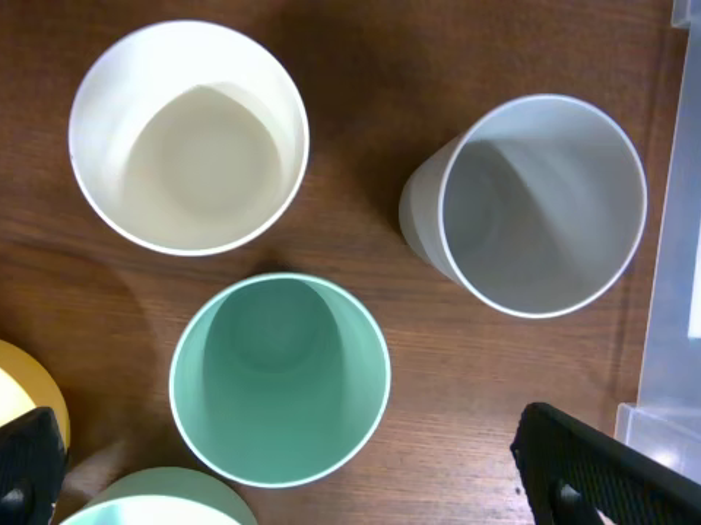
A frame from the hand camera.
From the camera's view, which side of the green cup at (282, 365) should I push, right or left, to slide it away from the white cup at (525, 197)?
A. right
B. left
A
To put a marker next to the white cup at (525, 197) on the side nearest the green cup at (282, 365), should it go on the left or right of the white cup at (525, 197) in the photo?
A. right
B. left
B
When a scanner sweeps this picture from top to bottom, does it reach the white cup at (525, 197) later than the green cup at (282, 365)?
A. no
B. yes
A
